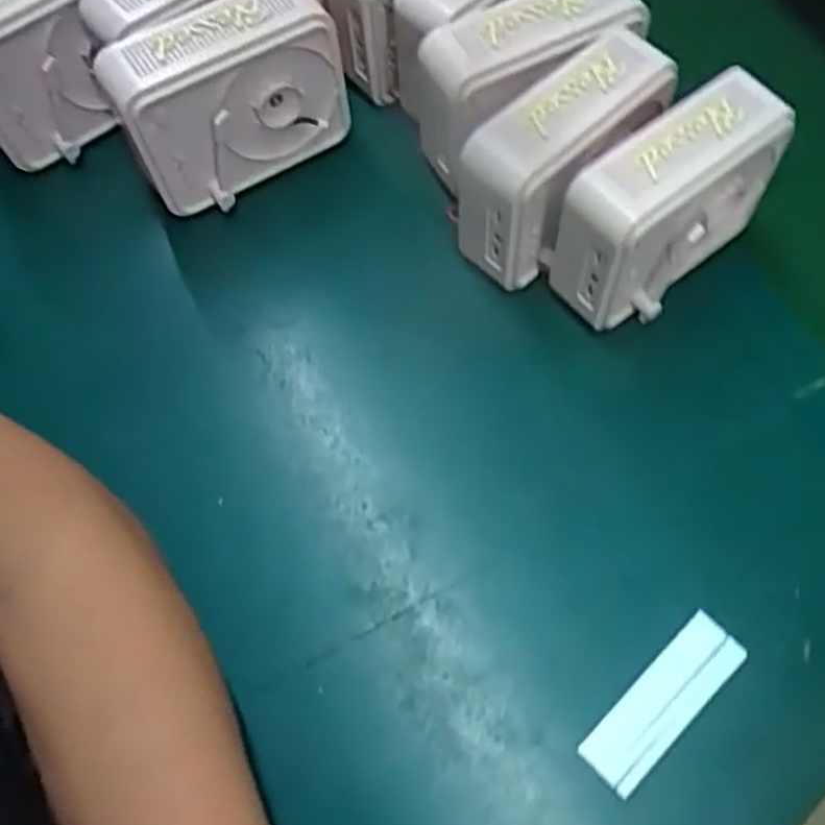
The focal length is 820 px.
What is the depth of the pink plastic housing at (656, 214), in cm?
43.8
